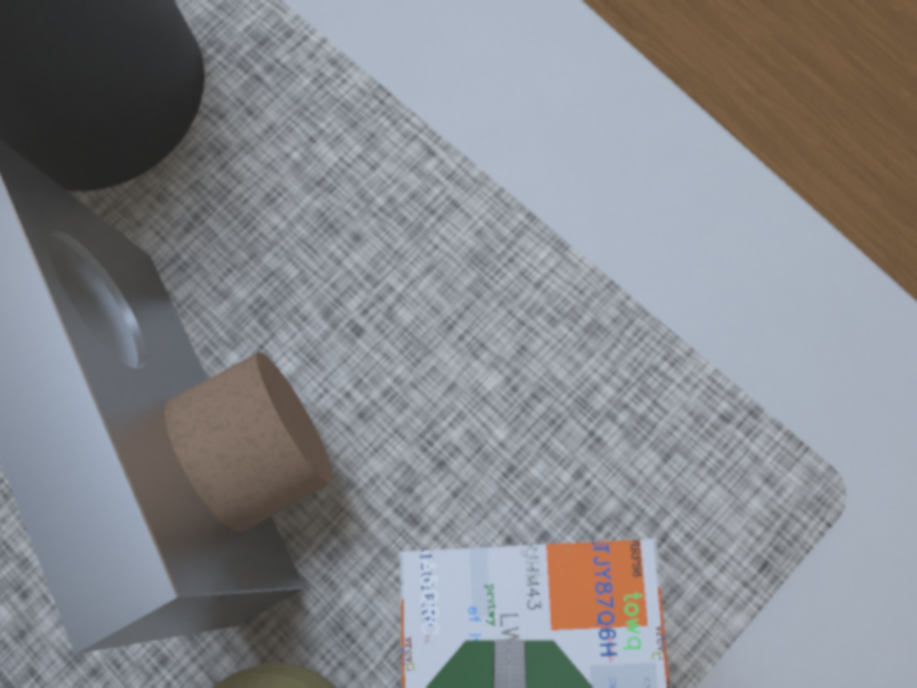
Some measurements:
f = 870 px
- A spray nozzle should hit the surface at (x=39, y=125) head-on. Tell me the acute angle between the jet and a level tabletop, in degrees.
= 3
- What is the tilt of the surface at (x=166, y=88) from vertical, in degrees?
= 4
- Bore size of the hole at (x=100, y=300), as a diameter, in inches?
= 2.1
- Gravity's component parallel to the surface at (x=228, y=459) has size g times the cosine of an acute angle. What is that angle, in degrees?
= 70
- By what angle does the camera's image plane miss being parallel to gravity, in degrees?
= 74
